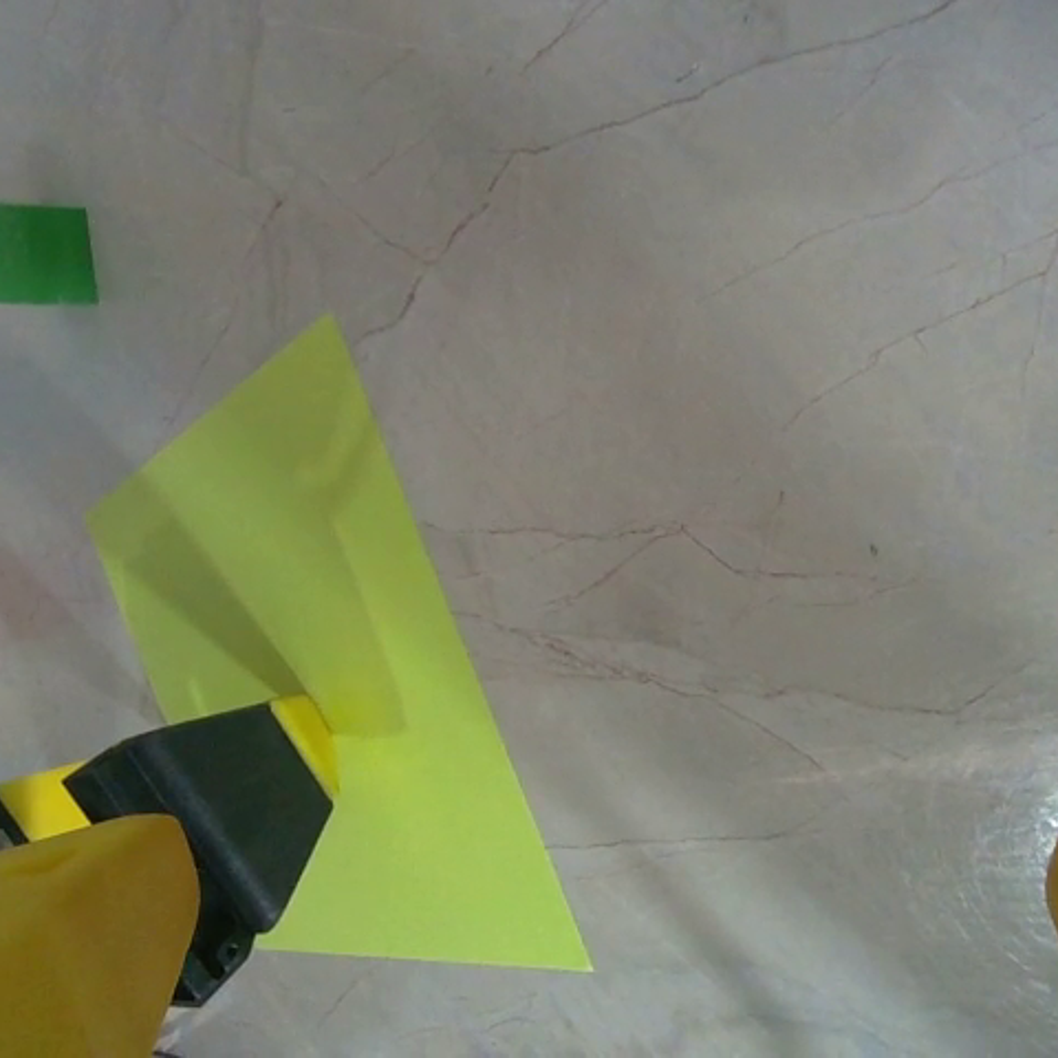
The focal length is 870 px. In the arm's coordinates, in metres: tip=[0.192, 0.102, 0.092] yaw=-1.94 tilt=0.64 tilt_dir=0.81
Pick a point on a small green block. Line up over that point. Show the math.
Small green block: pixel (25, 254)
Where the gripper would land: (874, 633)
Offset right in the picture ≈ -0.275 m
Offset up in the picture ≈ 0.084 m
Picture right, in the arm's axes = (cos(yaw), sin(yaw)) = (cos(-1.94), sin(-1.94)) = (-0.361, -0.933)
Picture up, in the arm's axes = (-sin(yaw), cos(yaw)) = (0.933, -0.361)
Move = offset right * picture right + offset up * picture up = -0.275 * (-0.361, -0.933) + 0.084 * (0.933, -0.361) = (0.178, 0.226) m
Goal = tip + move = (0.192, 0.102) + (0.178, 0.226) = (0.370, 0.328) m
Length of the move = sqrt(0.178^2 + 0.226^2) = 0.288 m
Already lined up (within 0.02 m)? 0.288 >= 0.02, so no
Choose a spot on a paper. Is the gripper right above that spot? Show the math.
Paper: pixel (270, 571)
Where the gripper would land: (874, 633)
Offset right in the picture ≈ -0.192 m
Offset up in the picture ≈ -0.017 m (measured parallel to the ground, though from here the point appears above the landing spot)
Picture right, in the arm's axes = (cos(yaw), sin(yaw)) = (cos(-1.94), sin(-1.94)) = (-0.361, -0.933)
Picture up, in the arm's axes = (-sin(yaw), cos(yaw)) = (0.933, -0.361)
Move = offset right * picture right + offset up * picture up = -0.192 * (-0.361, -0.933) + (-0.017) * (0.933, -0.361) = (0.053, 0.185) m
Goal = tip + move = (0.192, 0.102) + (0.053, 0.185) = (0.245, 0.287) m
Length of the move = sqrt(0.053^2 + 0.185^2) = 0.192 m
Lined up (within 0.02 m)? 0.192 >= 0.02, so no
